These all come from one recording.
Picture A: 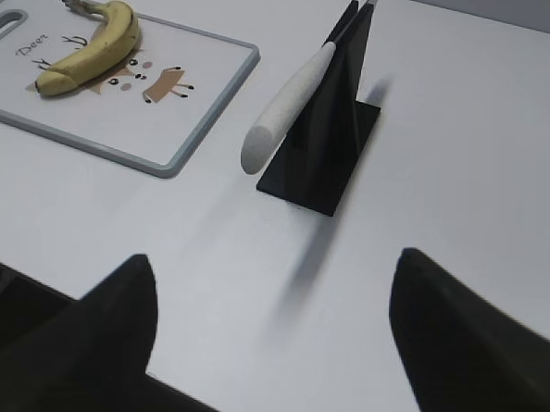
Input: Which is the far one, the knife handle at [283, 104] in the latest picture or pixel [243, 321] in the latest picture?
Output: Pixel [243, 321] in the latest picture
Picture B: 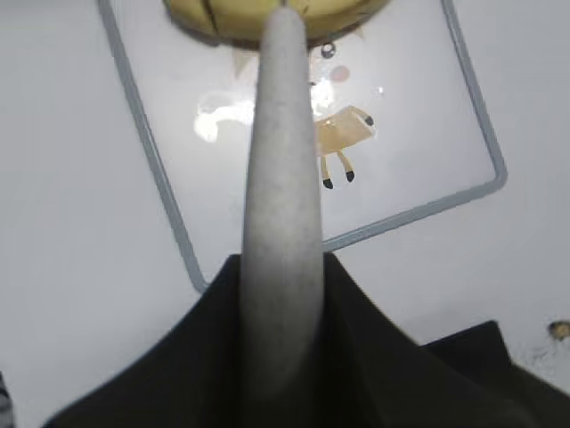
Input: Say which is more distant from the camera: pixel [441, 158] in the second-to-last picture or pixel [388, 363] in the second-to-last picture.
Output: Pixel [441, 158] in the second-to-last picture
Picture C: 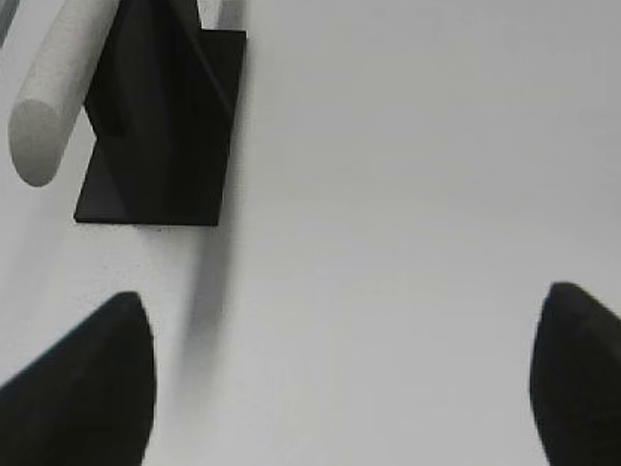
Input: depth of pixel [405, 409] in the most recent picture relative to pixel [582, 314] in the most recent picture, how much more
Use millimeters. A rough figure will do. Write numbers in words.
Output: Two hundred fifty-one millimetres
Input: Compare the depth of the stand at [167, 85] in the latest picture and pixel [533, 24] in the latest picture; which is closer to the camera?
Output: The stand at [167, 85] in the latest picture
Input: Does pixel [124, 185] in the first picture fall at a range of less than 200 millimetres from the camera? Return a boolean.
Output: False
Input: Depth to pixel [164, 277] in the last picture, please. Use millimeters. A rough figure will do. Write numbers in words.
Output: Three hundred ninety-seven millimetres
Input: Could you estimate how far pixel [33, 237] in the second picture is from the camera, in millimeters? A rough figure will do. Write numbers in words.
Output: Two hundred eighty-three millimetres
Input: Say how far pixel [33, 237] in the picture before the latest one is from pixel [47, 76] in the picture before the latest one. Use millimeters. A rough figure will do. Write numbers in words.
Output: One hundred three millimetres
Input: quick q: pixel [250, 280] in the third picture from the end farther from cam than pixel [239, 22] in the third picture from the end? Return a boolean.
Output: False
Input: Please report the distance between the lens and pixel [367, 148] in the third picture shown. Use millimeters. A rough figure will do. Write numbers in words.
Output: Four hundred forty-one millimetres
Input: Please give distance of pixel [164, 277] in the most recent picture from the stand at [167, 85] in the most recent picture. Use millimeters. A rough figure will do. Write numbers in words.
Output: One hundred four millimetres
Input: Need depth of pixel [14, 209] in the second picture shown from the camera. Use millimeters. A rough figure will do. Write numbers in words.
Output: Two hundred eighty-one millimetres
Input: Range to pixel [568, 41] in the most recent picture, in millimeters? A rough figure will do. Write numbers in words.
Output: Four hundred eighty-eight millimetres
